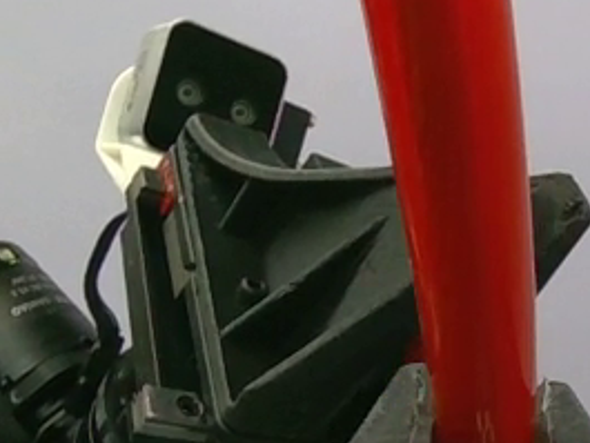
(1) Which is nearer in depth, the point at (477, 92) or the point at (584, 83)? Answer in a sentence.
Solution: It looks like the point at (477, 92) is nearer.
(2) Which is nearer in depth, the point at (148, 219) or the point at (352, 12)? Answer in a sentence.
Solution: It looks like the point at (148, 219) is nearer.
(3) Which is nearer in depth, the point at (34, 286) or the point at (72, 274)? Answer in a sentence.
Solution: It looks like the point at (34, 286) is nearer.
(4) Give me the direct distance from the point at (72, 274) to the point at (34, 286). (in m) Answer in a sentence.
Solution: That's roughly 0.345 meters.
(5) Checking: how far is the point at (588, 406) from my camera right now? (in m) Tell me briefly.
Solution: Around 0.694 meters.
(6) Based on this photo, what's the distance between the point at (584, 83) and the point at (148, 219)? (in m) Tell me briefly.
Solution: approx 0.500 meters
